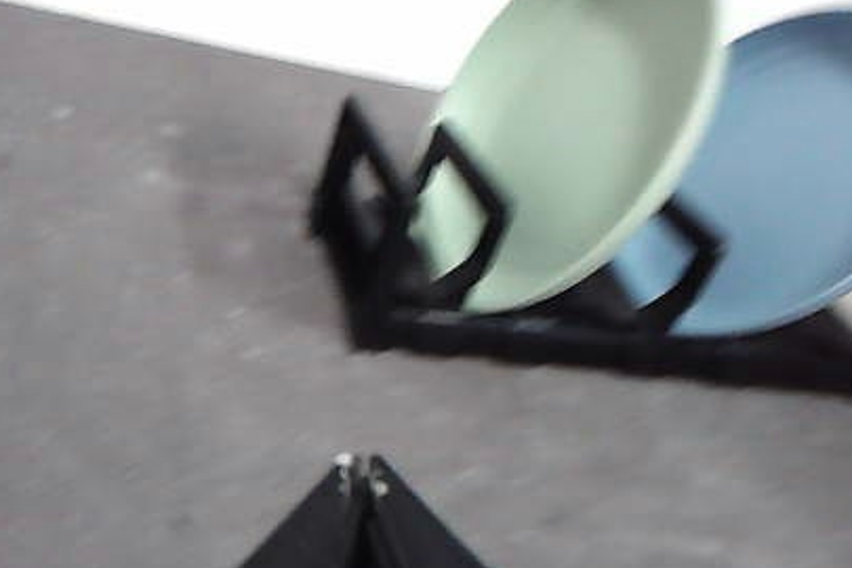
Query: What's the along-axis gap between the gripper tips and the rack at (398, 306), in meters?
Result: About 0.292 meters
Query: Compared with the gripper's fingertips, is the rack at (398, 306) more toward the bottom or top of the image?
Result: Top
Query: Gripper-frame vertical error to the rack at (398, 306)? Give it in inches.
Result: Down by 3.4 inches
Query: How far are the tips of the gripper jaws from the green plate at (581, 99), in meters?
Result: About 0.386 meters
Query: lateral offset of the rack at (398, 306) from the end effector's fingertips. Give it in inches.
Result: Right by 0.7 inches
